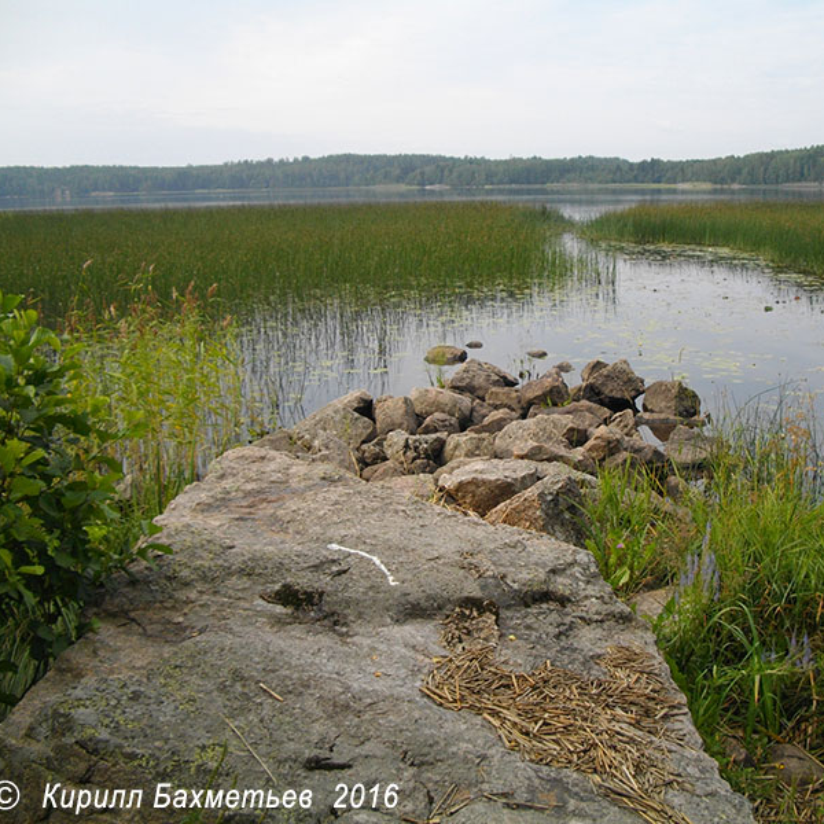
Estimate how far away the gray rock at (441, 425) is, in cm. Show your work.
Opposite edges: (417, 429), (460, 429)
Physical size ≈ 39.9 cm
Apparent size = 460 - 417 = 43 px
Focal length ≈ 760 px
Distance from the camera = focal length × physical size / apparent size = 760 × 39.9 / 43 = 705.2 cm
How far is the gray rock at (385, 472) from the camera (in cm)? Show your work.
Opposite edges: (361, 478), (403, 467)
Physical size ≈ 32.7 cm
Apparent size = √((403 - 361)² + (478 - 467)²) = 43 px
Distance from the camera = focal length × physical size / apparent size = 760 × 32.7 / 43 = 578.0 cm
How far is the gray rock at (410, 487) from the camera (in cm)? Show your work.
Opposite edges: (376, 481), (435, 481)
Physical size ≈ 34.3 cm
Apparent size = 435 - 376 = 59 px
Distance from the camera = focal length × physical size / apparent size = 760 × 34.3 / 59 = 441.8 cm
